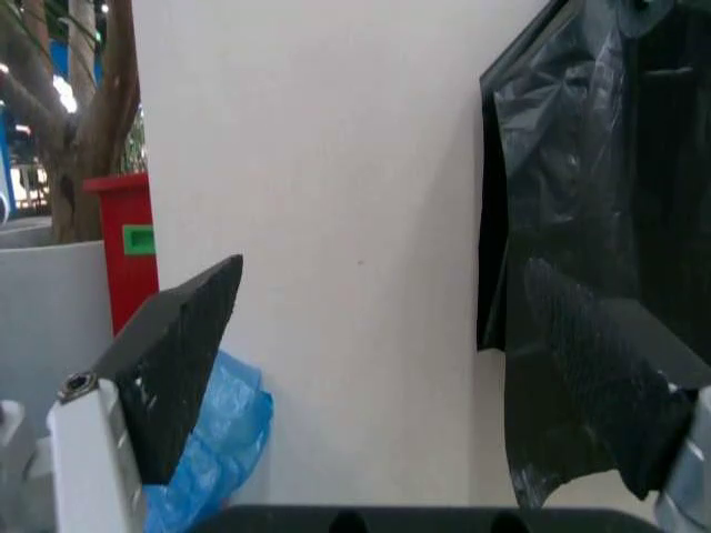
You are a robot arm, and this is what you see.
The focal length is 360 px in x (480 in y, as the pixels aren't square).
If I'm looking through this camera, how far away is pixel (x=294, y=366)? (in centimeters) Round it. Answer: Approx. 49 cm.
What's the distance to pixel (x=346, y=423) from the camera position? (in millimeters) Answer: Approx. 502 mm.
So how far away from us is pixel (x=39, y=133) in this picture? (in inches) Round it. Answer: Approx. 29 in.
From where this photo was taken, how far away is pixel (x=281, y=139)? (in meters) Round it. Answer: Approx. 0.44 m.
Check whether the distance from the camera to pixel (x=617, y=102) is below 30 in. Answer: Yes.
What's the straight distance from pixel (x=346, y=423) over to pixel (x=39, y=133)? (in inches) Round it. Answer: Approx. 31 in.
